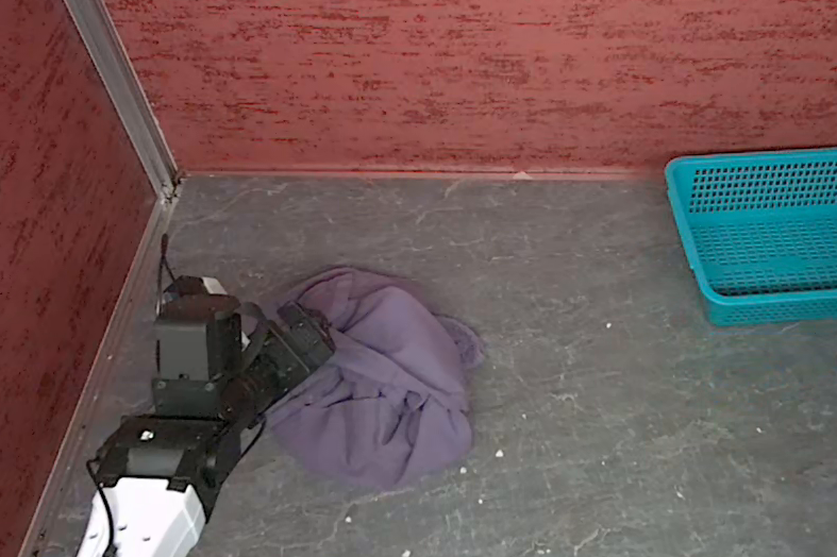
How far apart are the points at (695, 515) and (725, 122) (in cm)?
59.1
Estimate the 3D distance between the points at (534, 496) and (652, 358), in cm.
25.1
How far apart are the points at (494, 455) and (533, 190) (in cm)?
45.5
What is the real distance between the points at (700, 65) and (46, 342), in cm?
94.0
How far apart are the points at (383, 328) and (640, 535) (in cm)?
38.3
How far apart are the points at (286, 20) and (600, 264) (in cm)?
55.5
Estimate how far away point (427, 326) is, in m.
0.94
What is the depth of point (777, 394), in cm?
99.8
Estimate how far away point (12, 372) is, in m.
0.89
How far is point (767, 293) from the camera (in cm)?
97.1
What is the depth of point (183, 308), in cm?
61.8
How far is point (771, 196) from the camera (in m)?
1.17
